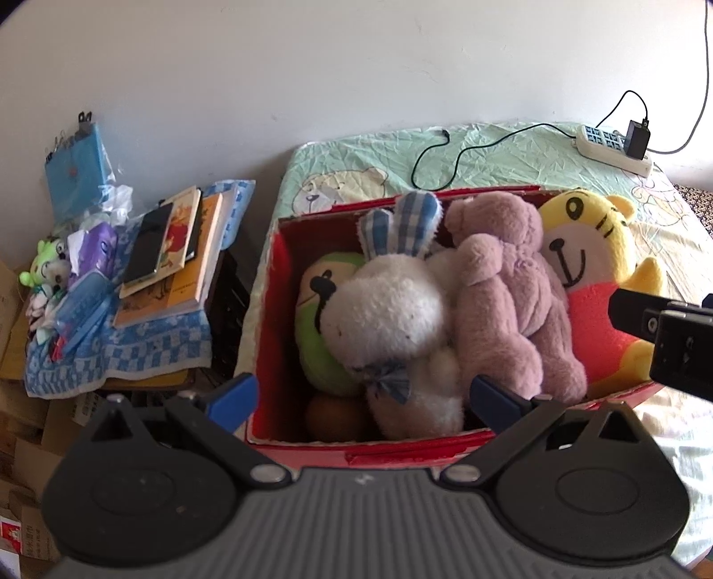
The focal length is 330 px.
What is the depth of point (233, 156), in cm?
62.9
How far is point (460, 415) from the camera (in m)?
0.180
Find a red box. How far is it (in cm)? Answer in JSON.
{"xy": [276, 431], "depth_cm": 19.8}
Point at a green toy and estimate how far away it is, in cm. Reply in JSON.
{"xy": [333, 270], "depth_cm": 25.9}
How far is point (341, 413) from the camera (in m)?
0.236
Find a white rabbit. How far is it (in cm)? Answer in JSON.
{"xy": [387, 320], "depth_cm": 16.7}
